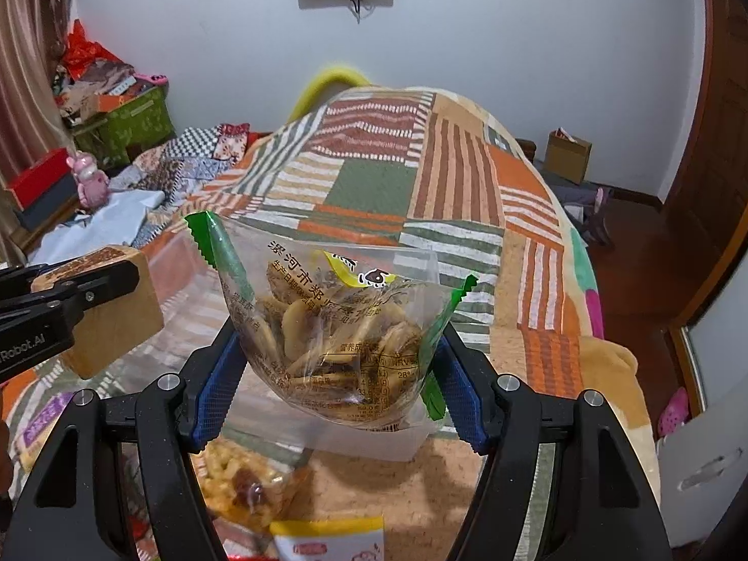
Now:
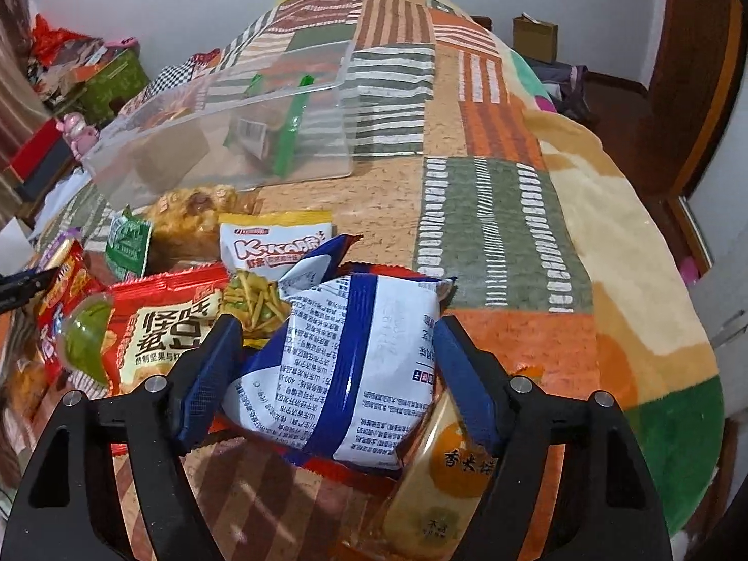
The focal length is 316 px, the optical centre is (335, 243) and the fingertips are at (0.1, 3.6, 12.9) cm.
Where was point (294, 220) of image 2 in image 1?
[350, 527]
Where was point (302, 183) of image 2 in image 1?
[358, 460]
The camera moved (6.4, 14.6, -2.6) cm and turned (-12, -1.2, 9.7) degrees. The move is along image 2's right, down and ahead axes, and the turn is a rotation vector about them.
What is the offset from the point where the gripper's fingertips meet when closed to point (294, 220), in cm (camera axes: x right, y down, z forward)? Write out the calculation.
Match in image 1: (350, 527)
Lens distortion: too large to triangulate
Estimated depth ≈ 18.6 cm
Right of the camera = (x − centre x) × depth ÷ focal length = (294 − 335) × 18.6 ÷ 316 = -2.4 cm
Down from the camera = (y − centre y) × depth ÷ focal length = (220 − 243) × 18.6 ÷ 316 = -1.4 cm
From the fingertips = (right, down, depth) − fingertips = (-2.4, -1.4, 18.6) − (0.1, 3.6, 12.9) = (-2.5, -5.0, 5.7) cm
Would the fingertips close on that exact spot? no
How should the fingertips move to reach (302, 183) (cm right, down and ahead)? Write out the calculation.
Match in image 1: (358, 460)
Lens distortion: too large to triangulate
Estimated depth ≈ 22.8 cm
Right of the camera = (x − centre x) × depth ÷ focal length = (302 − 335) × 22.8 ÷ 316 = -2.4 cm
Down from the camera = (y − centre y) × depth ÷ focal length = (183 − 243) × 22.8 ÷ 316 = -4.3 cm
From the fingertips = (right, down, depth) − fingertips = (-2.4, -4.3, 22.8) − (0.1, 3.6, 12.9) = (-2.5, -7.9, 9.9) cm
Would the fingertips close on that exact spot? no
